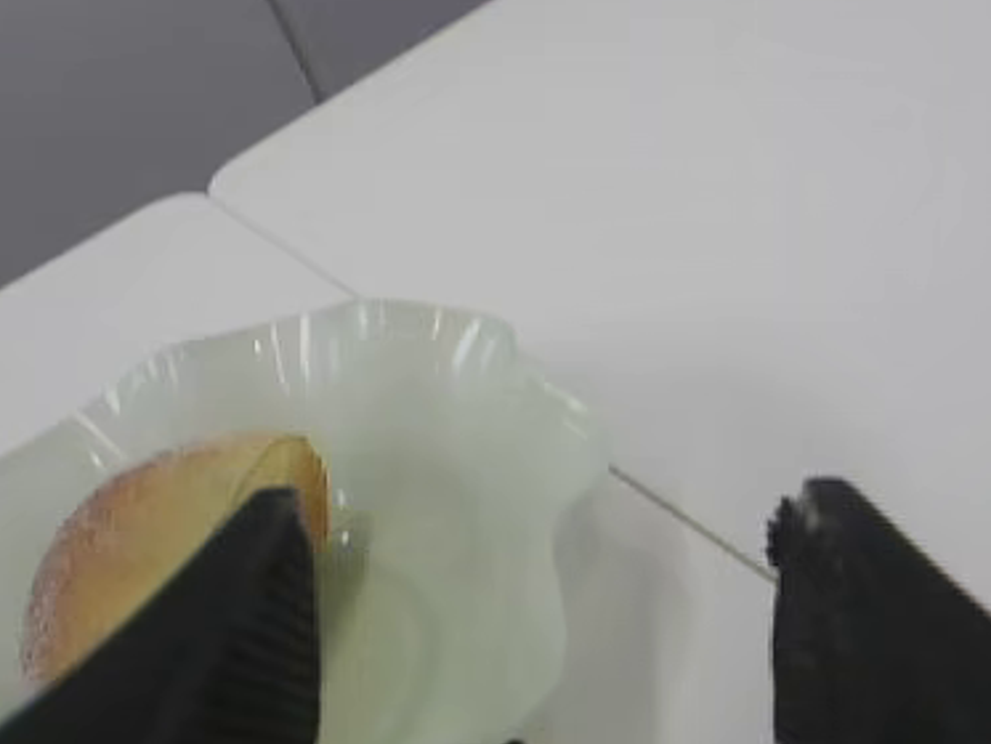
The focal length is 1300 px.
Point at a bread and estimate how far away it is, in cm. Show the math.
Location: (152, 516)
Edges: (30, 606), (316, 459)
Size in pixels = √((316 - 30)² + (606 - 459)²) = 322 px
Actual size ≈ 8.8 cm
Distance from the camera = focal length · actual size / size in pixels = 1300 · 8.8 / 322 = 35.5 cm
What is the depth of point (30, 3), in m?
1.05
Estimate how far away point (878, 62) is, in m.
0.56
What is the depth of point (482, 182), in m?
0.60
